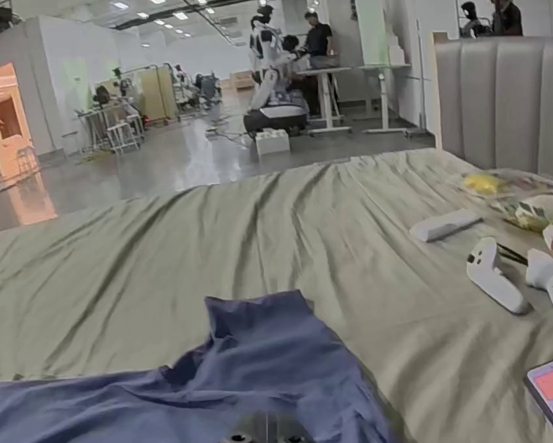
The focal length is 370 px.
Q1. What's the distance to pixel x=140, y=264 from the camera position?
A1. It's about 0.672 m away.

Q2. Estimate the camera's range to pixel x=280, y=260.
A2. The depth is 0.615 m.

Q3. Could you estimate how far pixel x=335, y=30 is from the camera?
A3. That's 5.180 m.

